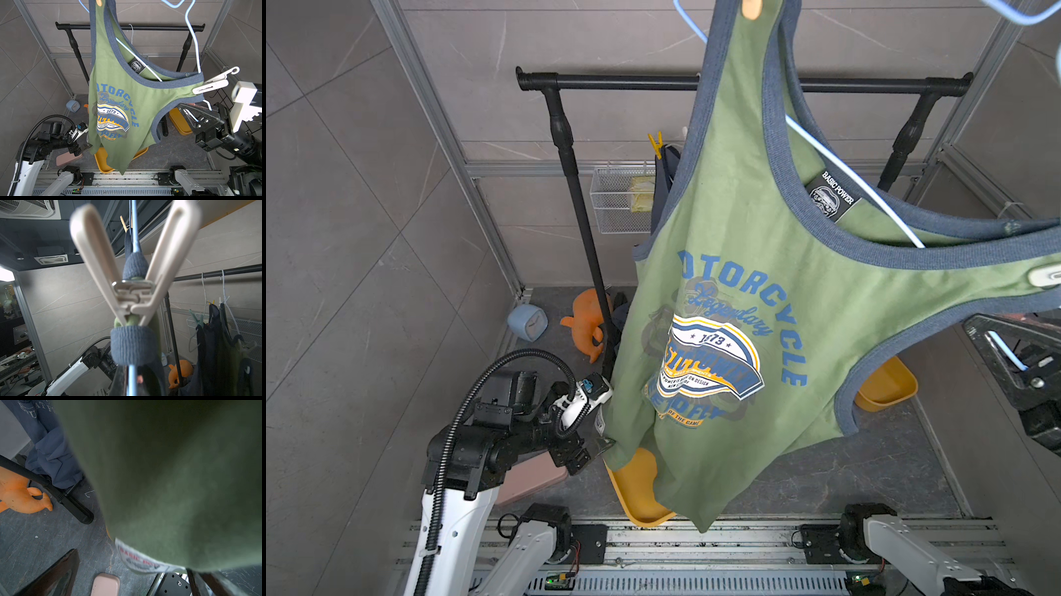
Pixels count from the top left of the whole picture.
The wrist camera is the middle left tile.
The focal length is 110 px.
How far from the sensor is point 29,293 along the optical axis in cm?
64.2

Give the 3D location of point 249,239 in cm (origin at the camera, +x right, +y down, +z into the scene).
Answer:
(53.5, -24.5, 49.9)

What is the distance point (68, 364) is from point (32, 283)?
53.6cm

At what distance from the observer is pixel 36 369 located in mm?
745

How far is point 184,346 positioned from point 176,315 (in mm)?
279

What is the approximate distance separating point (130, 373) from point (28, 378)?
1034 millimetres

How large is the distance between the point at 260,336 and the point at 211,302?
26.1cm

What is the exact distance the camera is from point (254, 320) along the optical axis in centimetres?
55.7

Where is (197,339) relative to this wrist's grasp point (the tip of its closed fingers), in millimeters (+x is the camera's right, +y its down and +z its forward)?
(238, 86, 296)

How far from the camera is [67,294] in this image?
733 mm

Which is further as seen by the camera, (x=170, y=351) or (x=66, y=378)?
(x=170, y=351)

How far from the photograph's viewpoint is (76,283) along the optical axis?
756 mm

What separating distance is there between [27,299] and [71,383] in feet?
2.649

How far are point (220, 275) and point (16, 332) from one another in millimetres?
1111

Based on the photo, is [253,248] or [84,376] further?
[253,248]

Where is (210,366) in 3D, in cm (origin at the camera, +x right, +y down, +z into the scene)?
(29.1, 23.5, 40.4)

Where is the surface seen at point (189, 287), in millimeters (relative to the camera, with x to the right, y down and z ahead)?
(433, -73, 810)

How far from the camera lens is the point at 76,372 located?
0.238 ft

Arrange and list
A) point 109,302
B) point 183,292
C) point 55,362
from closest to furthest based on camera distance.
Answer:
1. point 109,302
2. point 55,362
3. point 183,292

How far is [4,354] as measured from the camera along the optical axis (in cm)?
65.1

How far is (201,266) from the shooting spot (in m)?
0.702

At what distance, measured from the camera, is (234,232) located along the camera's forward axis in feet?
1.758

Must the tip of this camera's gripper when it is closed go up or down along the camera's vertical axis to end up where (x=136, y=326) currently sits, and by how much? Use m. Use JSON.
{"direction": "up", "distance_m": 0.035}

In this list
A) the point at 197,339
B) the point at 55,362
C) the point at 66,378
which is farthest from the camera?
the point at 55,362

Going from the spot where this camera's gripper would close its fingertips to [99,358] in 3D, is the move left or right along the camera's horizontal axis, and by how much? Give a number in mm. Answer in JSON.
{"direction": "left", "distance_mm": 147}

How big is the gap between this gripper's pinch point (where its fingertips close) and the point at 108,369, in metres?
0.502

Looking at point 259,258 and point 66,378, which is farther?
point 259,258
